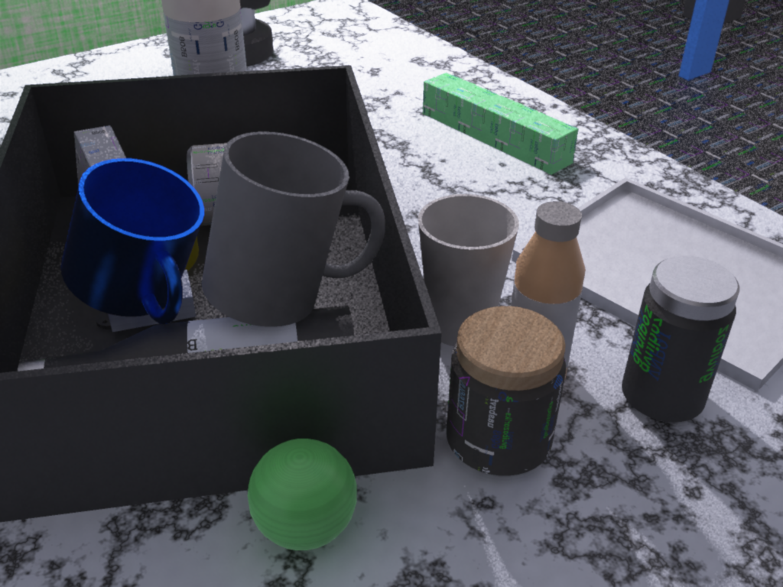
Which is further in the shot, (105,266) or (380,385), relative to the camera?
(105,266)

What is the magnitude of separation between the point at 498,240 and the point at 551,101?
1.410 feet

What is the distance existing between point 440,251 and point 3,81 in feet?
2.384

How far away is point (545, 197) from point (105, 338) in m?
0.444

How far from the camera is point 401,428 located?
549 mm

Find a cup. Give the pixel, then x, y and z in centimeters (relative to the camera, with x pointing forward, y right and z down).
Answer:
(465, 268), at (61.4, 5.4, -1.8)

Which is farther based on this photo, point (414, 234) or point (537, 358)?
point (414, 234)

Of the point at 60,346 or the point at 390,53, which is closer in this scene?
the point at 60,346

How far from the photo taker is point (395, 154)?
922 mm

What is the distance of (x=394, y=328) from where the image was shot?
657 millimetres

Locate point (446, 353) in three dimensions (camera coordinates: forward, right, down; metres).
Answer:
(0.668, 0.044, 0.047)

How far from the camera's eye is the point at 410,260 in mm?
561

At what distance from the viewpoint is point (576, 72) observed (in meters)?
3.009

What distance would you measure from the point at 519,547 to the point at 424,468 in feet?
0.278

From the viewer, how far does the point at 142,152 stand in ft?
2.707

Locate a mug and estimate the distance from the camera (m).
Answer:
(122, 257), 0.583 m

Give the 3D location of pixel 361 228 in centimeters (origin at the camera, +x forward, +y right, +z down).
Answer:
(80.0, -2.9, -6.1)

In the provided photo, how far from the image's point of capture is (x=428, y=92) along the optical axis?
97.4 centimetres

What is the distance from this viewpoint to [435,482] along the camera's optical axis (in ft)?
1.858
